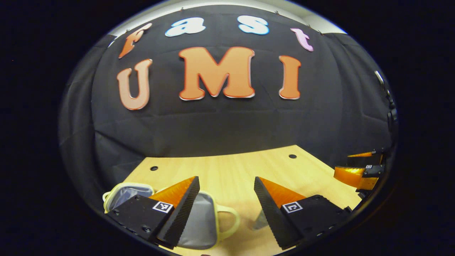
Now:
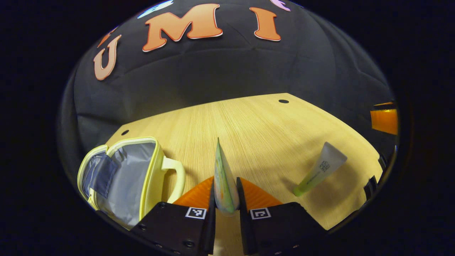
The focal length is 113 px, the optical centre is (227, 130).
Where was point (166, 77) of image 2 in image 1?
[200, 128]
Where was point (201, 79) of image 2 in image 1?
[230, 136]
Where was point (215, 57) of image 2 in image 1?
[244, 118]
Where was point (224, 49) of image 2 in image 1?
[252, 111]
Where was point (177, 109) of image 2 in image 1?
[205, 155]
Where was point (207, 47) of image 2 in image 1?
[239, 108]
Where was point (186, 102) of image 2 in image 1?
[214, 151]
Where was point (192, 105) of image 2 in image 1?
[218, 154]
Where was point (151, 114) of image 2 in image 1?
[180, 156]
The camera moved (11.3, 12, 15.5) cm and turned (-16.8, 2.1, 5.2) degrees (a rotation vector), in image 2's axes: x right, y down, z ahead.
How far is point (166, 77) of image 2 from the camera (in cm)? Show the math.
Same point in image 1: (200, 128)
Lens distortion: too large to triangulate
Depth by eye ~ 45.3 cm
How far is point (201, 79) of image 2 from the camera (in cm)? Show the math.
Same point in image 1: (230, 136)
Lens distortion: too large to triangulate
Depth by eye ~ 47.5 cm
